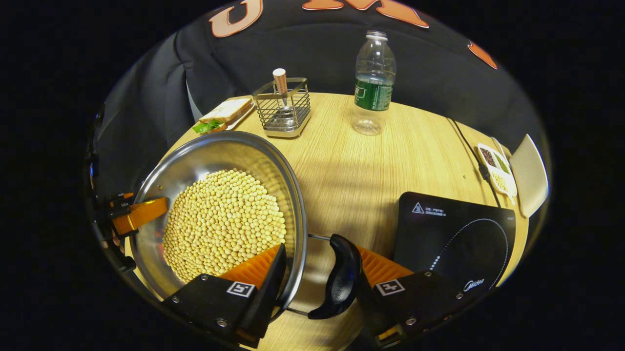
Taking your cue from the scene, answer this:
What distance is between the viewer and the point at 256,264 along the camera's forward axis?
9.2 cm

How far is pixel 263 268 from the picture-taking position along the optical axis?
88 mm

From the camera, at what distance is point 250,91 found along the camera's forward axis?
0.429m

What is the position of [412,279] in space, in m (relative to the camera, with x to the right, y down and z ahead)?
(0.058, 0.067, 0.059)

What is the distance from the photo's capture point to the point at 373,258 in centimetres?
9.9

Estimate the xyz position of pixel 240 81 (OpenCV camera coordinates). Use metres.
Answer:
(-0.249, -0.379, 0.386)

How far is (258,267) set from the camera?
0.290ft

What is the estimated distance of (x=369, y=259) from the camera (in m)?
0.100

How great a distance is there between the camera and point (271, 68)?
35.4 cm

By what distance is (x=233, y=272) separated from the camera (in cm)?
7.7

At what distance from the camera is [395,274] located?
74 mm

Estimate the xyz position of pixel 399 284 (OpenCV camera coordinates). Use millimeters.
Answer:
(48, 67, 58)
